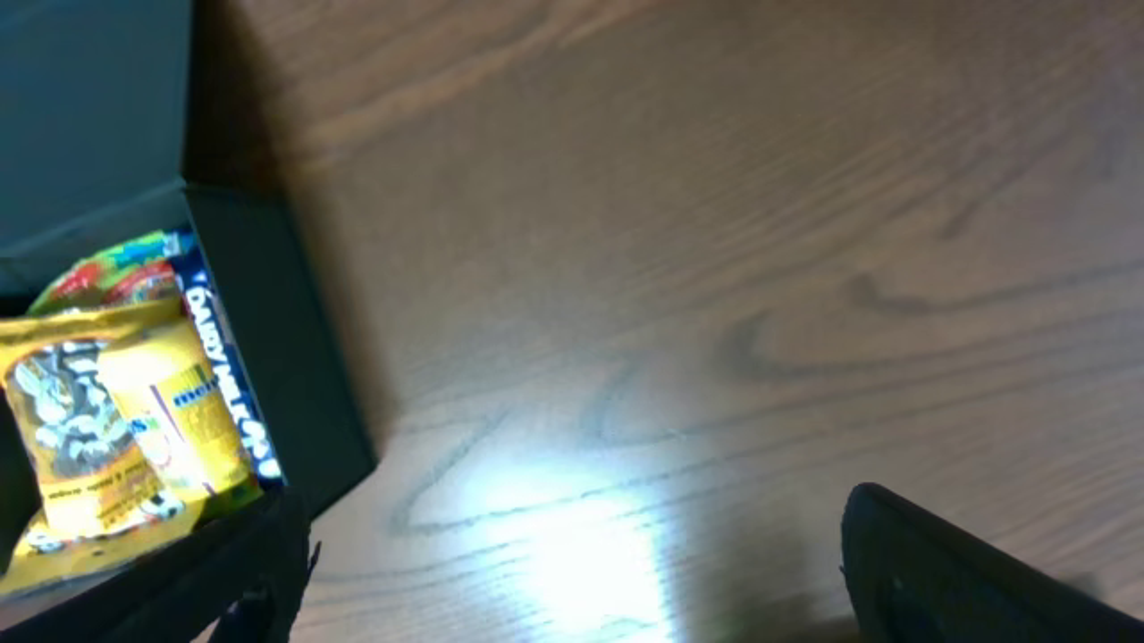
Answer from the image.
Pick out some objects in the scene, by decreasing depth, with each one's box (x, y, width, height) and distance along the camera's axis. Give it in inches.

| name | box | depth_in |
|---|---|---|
| colorful candy bag | [29, 230, 164, 84] | 13.6 |
| yellow snack bag | [0, 491, 204, 107] | 13.0 |
| yellow snack bag | [0, 298, 181, 240] | 12.6 |
| black box | [0, 0, 377, 552] | 12.4 |
| colorful candy bag | [170, 248, 112, 236] | 11.9 |
| yellow snack bag | [98, 320, 154, 182] | 11.8 |

